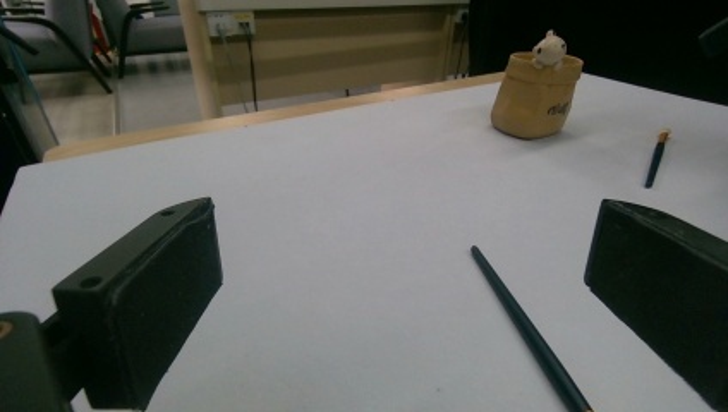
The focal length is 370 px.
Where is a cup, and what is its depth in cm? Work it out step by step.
Position in the image: (531, 107)
Edge pixels: (522, 138), (543, 68)
Span in pixels = √((543 − 522)² + (138 − 68)²) = 73 px
True span ≈ 7.2 cm
Depth = focal length × true span / span in pixels = 370 × 7.2 / 73 = 36.5 cm
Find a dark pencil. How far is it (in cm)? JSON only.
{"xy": [572, 395], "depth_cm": 15.4}
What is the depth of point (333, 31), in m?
1.602
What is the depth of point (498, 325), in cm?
19.2
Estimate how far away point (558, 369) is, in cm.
16.3
